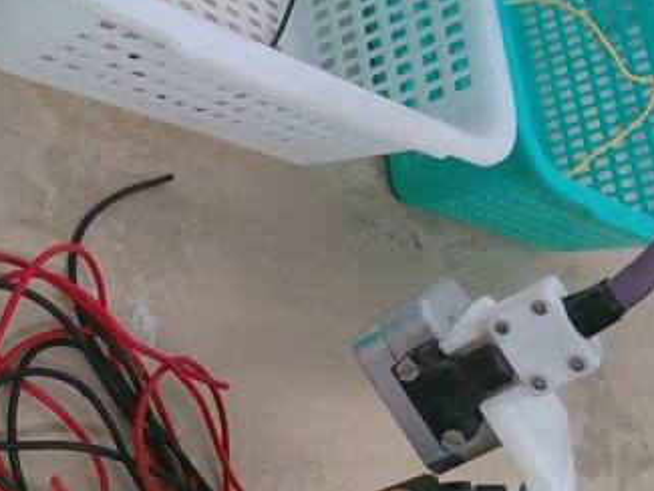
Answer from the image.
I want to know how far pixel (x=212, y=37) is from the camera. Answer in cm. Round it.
roughly 25 cm
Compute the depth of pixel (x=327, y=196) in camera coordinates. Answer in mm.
roughly 443 mm
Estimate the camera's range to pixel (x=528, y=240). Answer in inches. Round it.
roughly 22 in
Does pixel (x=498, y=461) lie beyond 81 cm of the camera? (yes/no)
no
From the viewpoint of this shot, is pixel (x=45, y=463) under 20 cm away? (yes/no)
no
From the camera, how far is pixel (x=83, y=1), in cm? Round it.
roughly 22 cm
